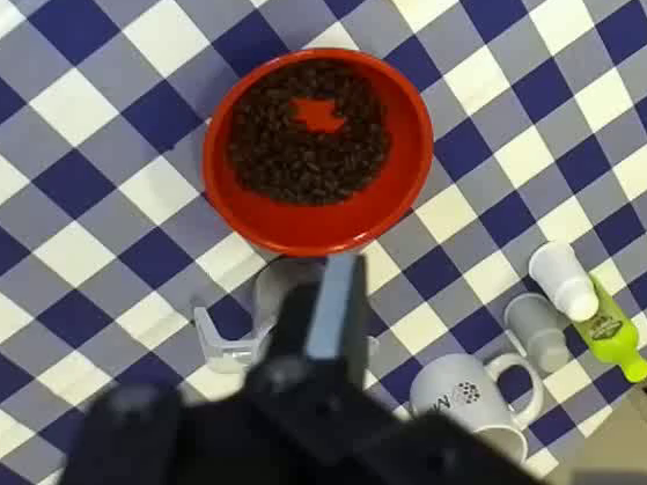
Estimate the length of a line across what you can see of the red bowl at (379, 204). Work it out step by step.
Real span ≈ 16.3 cm
Opposite edges: (203, 153), (432, 153)
Span in pixels = 432 − 203 = 229 px
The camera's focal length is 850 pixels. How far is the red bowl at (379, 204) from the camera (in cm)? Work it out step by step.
Depth = focal length × real span / span in pixels = 850 × 16.3 / 229 = 60.5 cm
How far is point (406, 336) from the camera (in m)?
0.762
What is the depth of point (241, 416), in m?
0.112
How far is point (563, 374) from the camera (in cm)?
84.7
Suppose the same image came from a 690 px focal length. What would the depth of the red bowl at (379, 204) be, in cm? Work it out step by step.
Depth = focal length × real span / span in pixels = 690 × 16.3 / 229 = 49.1 cm
